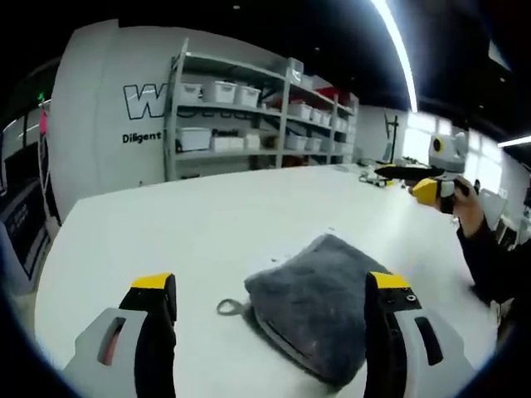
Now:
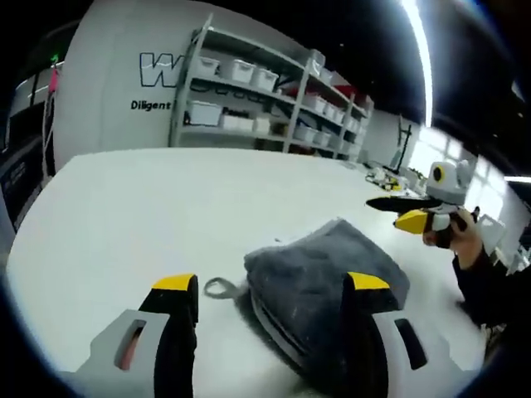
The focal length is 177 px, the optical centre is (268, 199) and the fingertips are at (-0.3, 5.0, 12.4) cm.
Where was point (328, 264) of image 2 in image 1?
[313, 277]
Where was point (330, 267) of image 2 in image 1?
[317, 278]
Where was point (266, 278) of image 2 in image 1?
[261, 294]
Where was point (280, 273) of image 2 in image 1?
[272, 291]
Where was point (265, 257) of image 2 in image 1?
[260, 279]
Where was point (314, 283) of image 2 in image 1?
[301, 295]
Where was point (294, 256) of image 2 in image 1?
[284, 275]
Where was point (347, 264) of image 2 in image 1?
[331, 274]
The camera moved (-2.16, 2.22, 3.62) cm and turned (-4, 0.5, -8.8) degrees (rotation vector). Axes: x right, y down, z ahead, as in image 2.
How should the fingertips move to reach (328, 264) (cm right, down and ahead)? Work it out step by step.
Same point in image 1: (313, 277)
Lens distortion: too large to triangulate
Estimated depth ~ 16.4 cm
Right of the camera ~ 6.1 cm
Down from the camera ~ 6.6 cm
From the fingertips = (right, down, depth) - fingertips = (6.1, 6.6, 16.4) - (-0.3, 5.0, 12.4) = (6.4, 1.6, 4.0) cm
If I closed now, would that point be between the fingertips? no
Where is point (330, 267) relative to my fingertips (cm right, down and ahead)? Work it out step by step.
Same point in image 1: (317, 278)
Lens distortion: too large to triangulate
Estimated depth ~ 16.0 cm
Right of the camera ~ 6.2 cm
Down from the camera ~ 6.9 cm
From the fingertips = (right, down, depth) - fingertips = (6.2, 6.9, 16.0) - (-0.3, 5.0, 12.4) = (6.5, 1.9, 3.6) cm
If I closed now, would that point be between the fingertips? no
